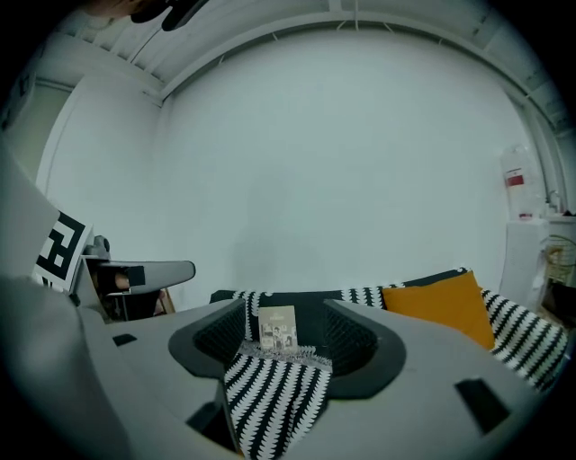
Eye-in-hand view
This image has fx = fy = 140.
How far off is the spot at pixel column 167, row 216 from whoever took this picture in cm? A rough figure will do.
=> I'd estimate 91 centimetres.
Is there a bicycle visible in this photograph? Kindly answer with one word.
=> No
How far is the spot at pixel column 179, row 148 from me, looking through this camera in cm? A rough figure will do.
=> Roughly 85 centimetres.
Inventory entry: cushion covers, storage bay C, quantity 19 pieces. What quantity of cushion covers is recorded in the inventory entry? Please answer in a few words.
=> 19 pieces
Say the depth of the booklet seen at column 277, row 331. Give it in cm. A rough figure will do.
=> Maybe 53 centimetres.
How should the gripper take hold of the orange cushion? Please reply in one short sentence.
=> Grasp it gently by an edge or corner, as it appears soft.
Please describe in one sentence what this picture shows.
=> A wide-angle view past grey gripper jaws shows a seating area with black-and-white patterned fabric and a cushion in front of a large, plain white wall.
